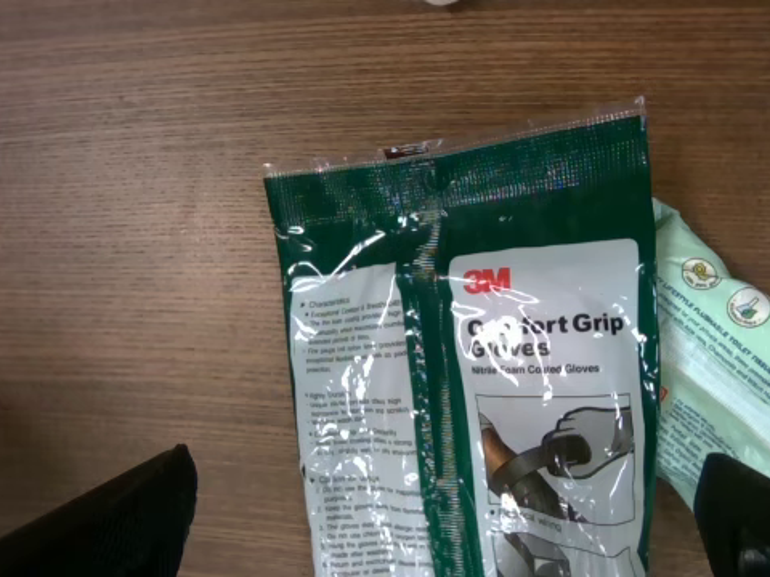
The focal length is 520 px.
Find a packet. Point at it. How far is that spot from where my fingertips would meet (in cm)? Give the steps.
Where the fingertips would meet: pixel (444, 478), depth: about 9.5 cm
Packet: pixel (467, 250), depth: about 17.6 cm
Ahead = object depth - fingertip depth = 17.6 - 9.5 = 8.1 cm
Right of the fingertips: about 0.8 cm
Down from the fingertips: about -4.7 cm
Distance = sqrt(ahead^2 + right^2 + down^2) = sqrt(8.1^2 + 0.8^2 + (-4.7)^2) = 9.4 cm
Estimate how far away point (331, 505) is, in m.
0.198
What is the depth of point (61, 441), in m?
0.227
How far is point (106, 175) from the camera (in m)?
0.226
